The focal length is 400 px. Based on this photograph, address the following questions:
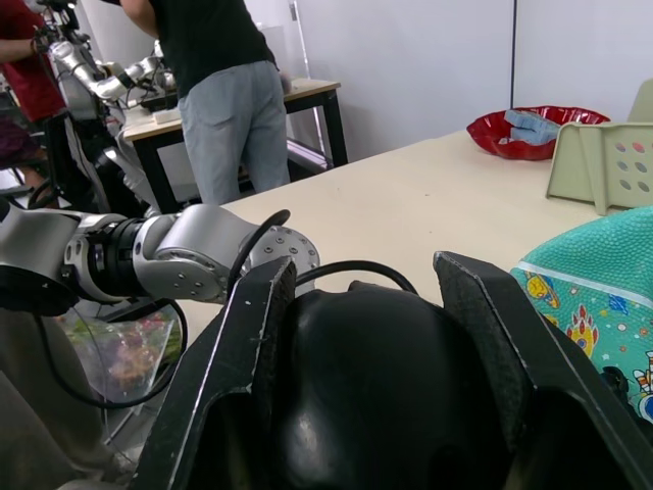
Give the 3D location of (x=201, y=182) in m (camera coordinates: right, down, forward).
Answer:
(-0.368, -0.165, 1.150)

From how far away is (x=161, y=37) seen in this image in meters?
1.02

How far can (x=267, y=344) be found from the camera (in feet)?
0.23

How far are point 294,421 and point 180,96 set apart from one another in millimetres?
1158

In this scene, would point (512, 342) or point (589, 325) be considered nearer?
point (512, 342)

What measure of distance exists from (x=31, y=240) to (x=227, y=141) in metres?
0.85

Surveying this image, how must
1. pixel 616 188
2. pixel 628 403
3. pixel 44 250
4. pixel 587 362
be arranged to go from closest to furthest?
1. pixel 587 362
2. pixel 628 403
3. pixel 44 250
4. pixel 616 188

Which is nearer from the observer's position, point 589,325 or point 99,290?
point 589,325

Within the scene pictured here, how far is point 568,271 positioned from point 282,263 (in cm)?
20.6

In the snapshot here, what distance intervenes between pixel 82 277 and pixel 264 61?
36.89 inches

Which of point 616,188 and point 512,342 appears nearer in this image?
point 512,342

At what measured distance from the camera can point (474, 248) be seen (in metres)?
0.48

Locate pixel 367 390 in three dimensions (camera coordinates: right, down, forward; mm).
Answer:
(6, 25, 65)

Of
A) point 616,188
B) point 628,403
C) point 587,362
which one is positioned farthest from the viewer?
point 616,188

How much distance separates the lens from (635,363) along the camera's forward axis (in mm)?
209

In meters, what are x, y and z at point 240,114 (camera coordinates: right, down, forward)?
(-0.241, -0.340, 1.086)

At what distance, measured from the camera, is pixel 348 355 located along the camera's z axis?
69 mm

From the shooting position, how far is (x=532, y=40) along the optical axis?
84.4cm

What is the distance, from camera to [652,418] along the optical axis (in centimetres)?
19.6

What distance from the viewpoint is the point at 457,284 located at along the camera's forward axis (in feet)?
0.28

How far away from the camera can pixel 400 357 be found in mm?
69

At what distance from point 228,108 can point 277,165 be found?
10.09 inches
